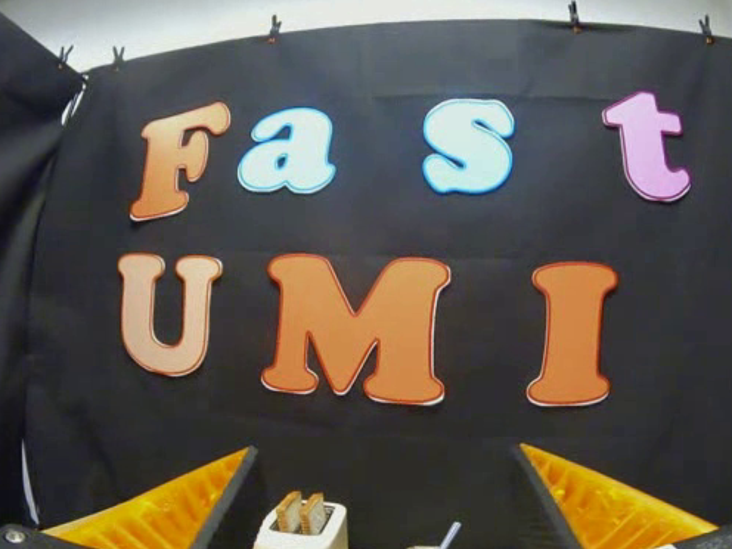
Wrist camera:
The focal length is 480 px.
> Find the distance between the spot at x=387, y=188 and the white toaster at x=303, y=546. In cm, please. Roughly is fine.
73
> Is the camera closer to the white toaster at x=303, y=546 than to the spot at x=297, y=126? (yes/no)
yes
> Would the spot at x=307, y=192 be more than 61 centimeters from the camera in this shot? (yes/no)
yes
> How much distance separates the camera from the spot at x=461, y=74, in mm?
968
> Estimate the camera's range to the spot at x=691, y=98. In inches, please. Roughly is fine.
33
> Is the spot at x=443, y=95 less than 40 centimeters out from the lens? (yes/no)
no
